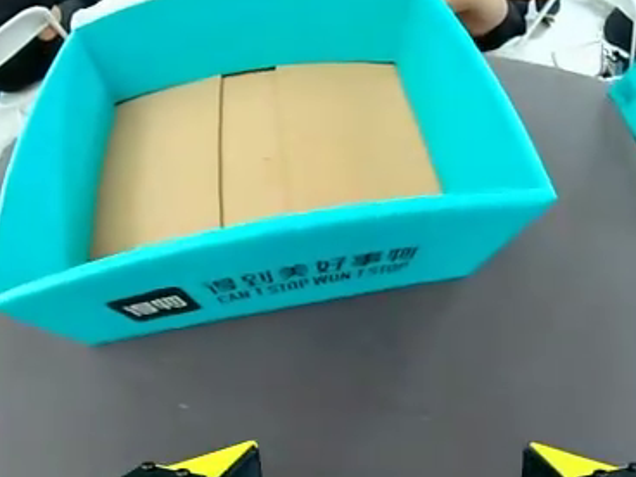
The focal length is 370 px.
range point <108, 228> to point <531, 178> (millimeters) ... 370
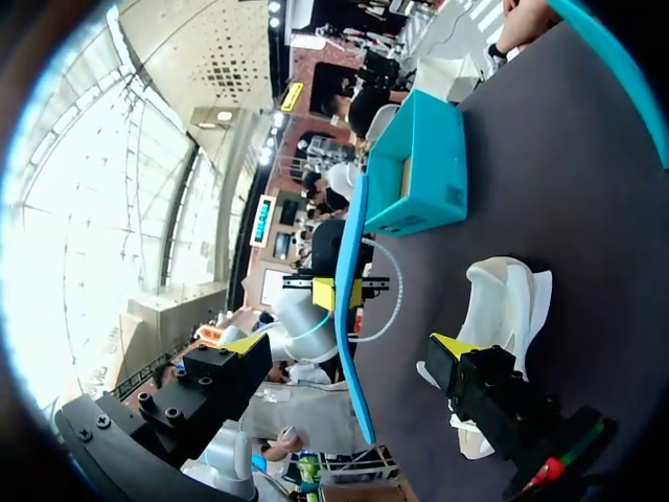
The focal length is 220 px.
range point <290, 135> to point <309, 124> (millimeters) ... 712
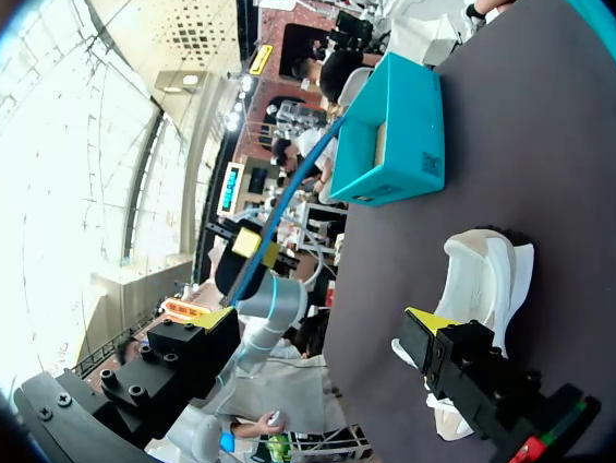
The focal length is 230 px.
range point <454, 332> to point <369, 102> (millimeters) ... 683
